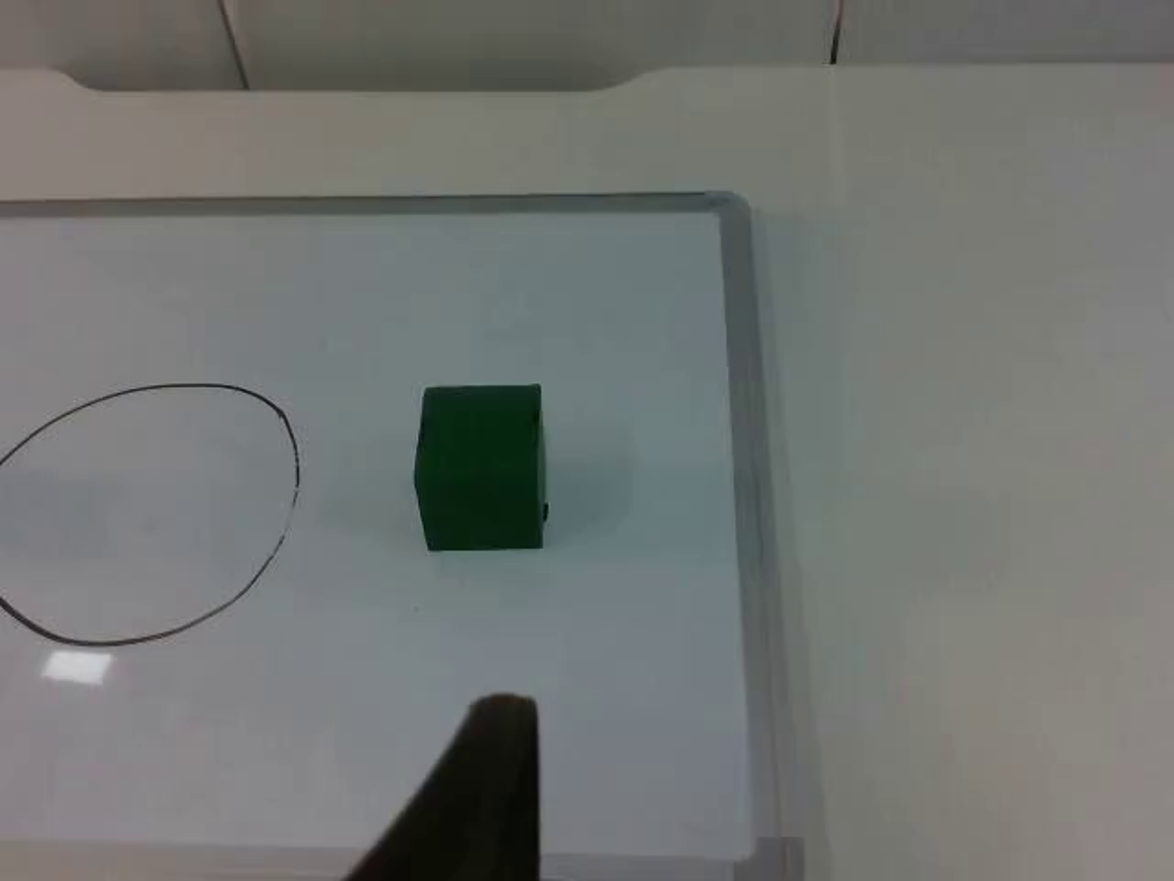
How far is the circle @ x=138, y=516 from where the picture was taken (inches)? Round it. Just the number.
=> 20
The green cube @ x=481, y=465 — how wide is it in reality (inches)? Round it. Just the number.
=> 2
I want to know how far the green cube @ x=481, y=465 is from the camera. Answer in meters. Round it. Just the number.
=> 0.44
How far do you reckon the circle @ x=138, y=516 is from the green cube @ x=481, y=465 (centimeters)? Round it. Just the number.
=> 17
